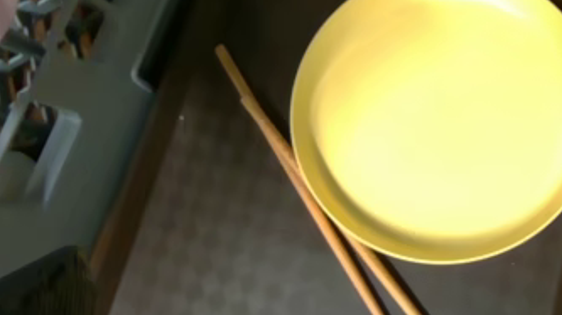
hmm, the plate at pixel (446,101)... left of my hand or right?
Answer: right
Depth reading at the plate at pixel (446,101)? (in centimetres) Digits only.
Answer: 34.9
